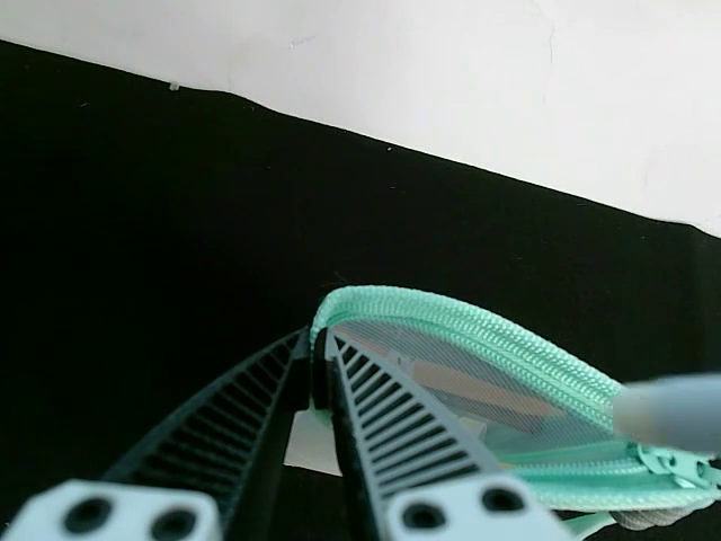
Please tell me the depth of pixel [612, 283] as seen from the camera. approximately 27.8 centimeters
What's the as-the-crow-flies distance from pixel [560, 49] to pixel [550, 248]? approximately 13.1 centimeters
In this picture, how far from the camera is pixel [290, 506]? approximately 23.5 centimeters
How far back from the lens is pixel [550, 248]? approximately 27.8 centimeters
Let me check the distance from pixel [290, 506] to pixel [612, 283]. approximately 20.2 centimeters
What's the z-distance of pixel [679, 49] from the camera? approximately 32.5 centimeters
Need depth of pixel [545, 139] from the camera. approximately 30.0 centimeters
